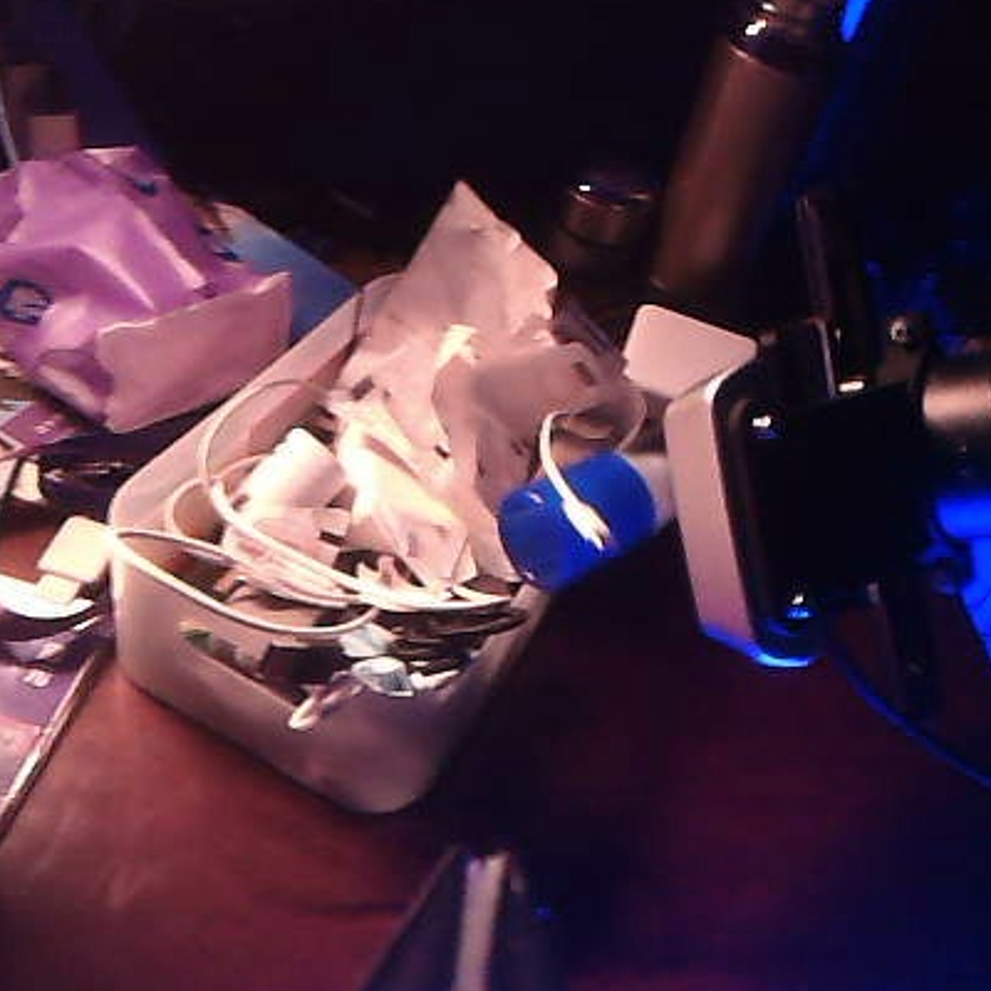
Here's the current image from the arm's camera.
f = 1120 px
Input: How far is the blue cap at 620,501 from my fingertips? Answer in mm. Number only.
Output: 276
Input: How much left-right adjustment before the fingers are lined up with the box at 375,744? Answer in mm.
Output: 72 to the left
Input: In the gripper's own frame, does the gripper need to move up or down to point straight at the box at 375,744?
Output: down
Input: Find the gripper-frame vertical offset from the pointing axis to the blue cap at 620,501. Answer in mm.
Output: 123 down
